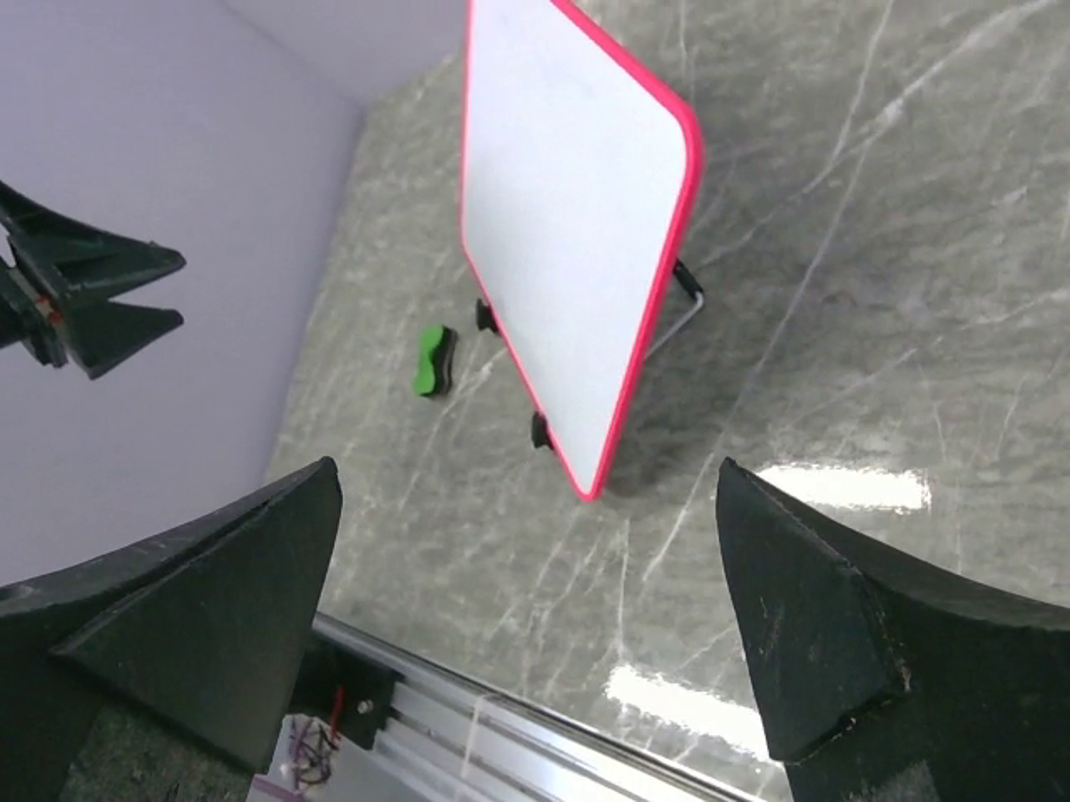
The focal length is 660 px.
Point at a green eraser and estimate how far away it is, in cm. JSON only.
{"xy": [432, 380], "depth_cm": 64.9}
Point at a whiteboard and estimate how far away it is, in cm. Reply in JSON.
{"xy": [580, 151], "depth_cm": 37.8}
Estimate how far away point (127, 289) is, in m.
0.432
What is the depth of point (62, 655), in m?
0.067
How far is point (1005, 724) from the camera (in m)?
0.056
